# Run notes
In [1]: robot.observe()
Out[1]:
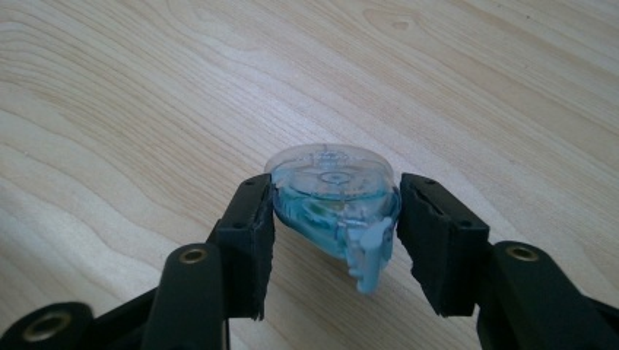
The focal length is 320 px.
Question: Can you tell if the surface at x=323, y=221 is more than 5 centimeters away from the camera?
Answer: Yes

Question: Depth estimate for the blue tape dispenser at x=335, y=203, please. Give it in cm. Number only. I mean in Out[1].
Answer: 8.6

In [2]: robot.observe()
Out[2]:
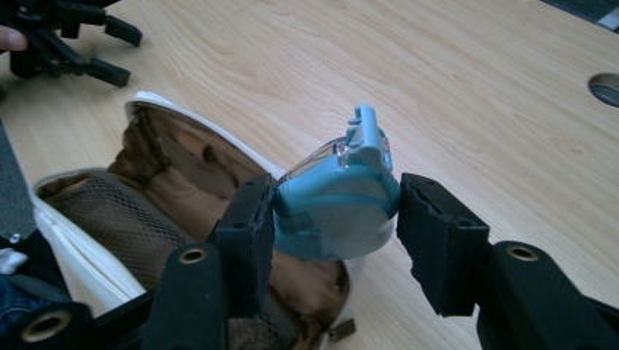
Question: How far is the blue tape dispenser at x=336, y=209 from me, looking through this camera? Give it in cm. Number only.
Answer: 9.2

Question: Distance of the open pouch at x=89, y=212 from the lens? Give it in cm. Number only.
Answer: 21.4

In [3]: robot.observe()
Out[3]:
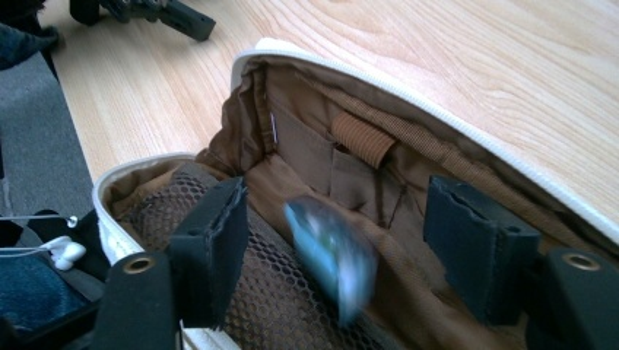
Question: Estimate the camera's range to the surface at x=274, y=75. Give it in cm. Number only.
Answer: 15.0

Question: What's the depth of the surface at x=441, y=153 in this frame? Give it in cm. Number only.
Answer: 10.2

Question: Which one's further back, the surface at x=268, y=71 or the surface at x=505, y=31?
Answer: surface at x=505, y=31

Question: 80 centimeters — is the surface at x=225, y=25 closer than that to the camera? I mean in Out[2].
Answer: Yes

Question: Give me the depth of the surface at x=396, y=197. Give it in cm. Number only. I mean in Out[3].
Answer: 14.3

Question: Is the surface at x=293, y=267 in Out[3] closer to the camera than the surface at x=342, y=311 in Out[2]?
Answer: Yes

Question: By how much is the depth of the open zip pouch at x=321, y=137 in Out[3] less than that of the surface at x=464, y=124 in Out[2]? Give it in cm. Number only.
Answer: 16.0

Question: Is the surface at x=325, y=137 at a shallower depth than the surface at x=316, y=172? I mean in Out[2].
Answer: No

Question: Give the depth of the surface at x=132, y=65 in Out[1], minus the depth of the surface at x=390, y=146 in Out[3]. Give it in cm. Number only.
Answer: 6.3

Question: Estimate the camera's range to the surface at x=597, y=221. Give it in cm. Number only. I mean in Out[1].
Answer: 14.7

